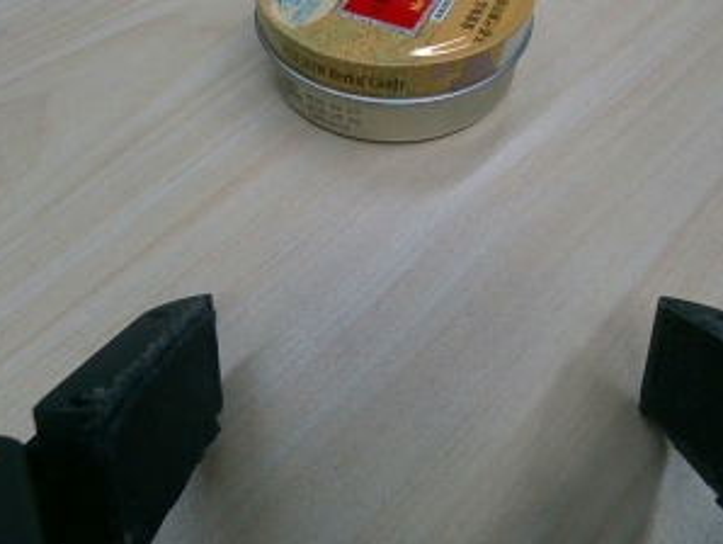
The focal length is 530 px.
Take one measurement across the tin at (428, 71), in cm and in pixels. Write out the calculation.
Real span ≈ 5.8 cm
Endpoints: (275, 71), (513, 71)
Span in the image = 513 - 275 = 238 px
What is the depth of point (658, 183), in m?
0.129
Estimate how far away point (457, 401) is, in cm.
10.4
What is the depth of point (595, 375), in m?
0.106
